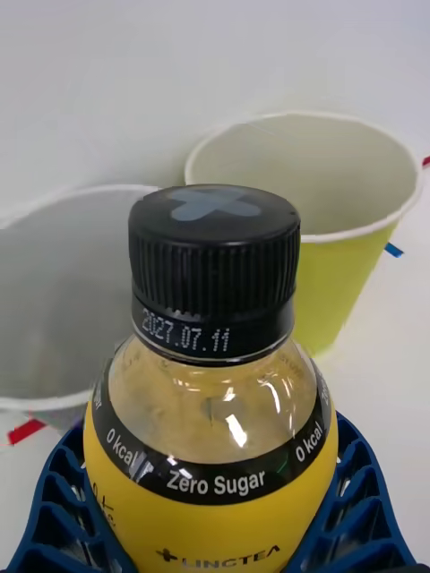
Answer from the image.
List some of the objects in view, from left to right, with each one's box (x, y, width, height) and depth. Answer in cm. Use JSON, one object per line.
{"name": "gray paper cup", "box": [0, 184, 155, 246], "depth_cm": 34.6}
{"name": "red tape", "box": [7, 419, 39, 26], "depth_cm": 41.4}
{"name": "yellow-green paper cup", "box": [185, 112, 237, 243], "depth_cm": 38.8}
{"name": "blue tape", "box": [385, 243, 18, 15], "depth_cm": 54.8}

